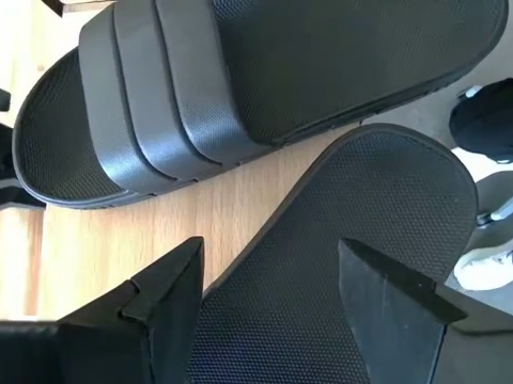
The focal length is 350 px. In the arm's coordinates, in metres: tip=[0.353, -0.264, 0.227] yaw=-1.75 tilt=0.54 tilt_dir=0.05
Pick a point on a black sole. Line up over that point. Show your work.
Black sole: at (312, 229)
Where the gripper would land: (283, 256)
Gap right in the image ≈ 0.015 m
Gap up in the image ≈ 0.014 m
Image right, in the arm's axes = (cos(yaw), sin(yaw)) = (cos(-1.75), sin(-1.75)) = (-0.178, -0.984)
Image up, in the arm's axes = (-sin(yaw), cos(yaw)) = (0.984, -0.178)
Move = gap right · image right + gap up · image up = 0.015 · (-0.178, -0.984) + 0.014 · (0.984, -0.178) = (0.011, -0.017) m
New position = tip + move = (0.353, -0.264) + (0.011, -0.017) = (0.364, -0.281) m
Distance to move = √(0.011² + (-0.017)²) = 0.02025 m
Lined up before moving (within 0.02 m)? 0.02025 ≥ 0.02, so no
